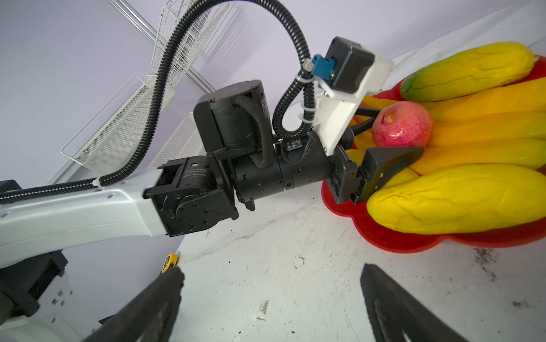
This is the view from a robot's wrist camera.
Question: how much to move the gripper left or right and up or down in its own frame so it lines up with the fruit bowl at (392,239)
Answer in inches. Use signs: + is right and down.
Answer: [5.1, 2.5]

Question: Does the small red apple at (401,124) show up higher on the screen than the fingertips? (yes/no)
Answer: yes

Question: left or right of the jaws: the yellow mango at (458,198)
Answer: right

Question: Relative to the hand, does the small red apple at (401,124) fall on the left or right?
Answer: right

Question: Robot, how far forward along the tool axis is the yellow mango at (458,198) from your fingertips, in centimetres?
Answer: 6.1

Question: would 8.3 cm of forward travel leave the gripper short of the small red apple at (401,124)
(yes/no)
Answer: yes

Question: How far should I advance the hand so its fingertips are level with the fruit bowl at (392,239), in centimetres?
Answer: 8.0

